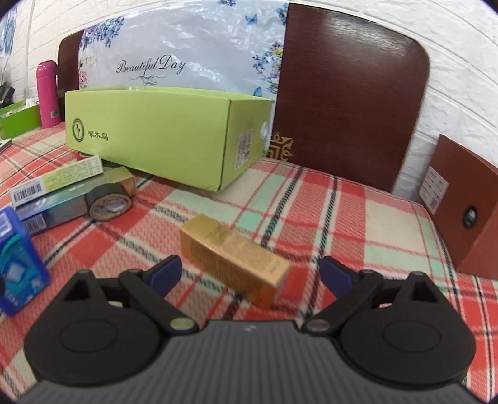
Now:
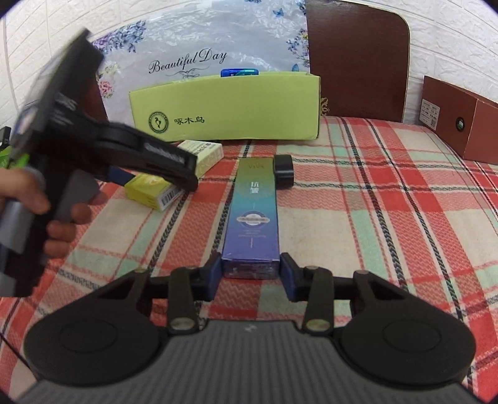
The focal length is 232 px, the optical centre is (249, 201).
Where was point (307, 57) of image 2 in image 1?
[275, 81]
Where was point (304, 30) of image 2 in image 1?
[279, 45]
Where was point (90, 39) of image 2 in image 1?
[84, 26]
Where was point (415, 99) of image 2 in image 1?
[420, 164]
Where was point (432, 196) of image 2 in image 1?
hidden
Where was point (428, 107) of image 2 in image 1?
[433, 180]
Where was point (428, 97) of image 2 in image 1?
[436, 164]
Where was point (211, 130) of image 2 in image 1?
[112, 151]
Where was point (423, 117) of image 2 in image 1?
[423, 190]
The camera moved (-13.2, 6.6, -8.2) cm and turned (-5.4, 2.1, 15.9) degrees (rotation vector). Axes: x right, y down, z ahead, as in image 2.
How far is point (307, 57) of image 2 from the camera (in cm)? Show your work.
Same point in image 1: (275, 81)
Lens distortion: too large to triangulate
Estimated depth ≈ 36.0 cm
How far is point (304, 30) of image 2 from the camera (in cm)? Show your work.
Same point in image 1: (279, 45)
Lens distortion: too large to triangulate
Estimated depth ≈ 32.8 cm
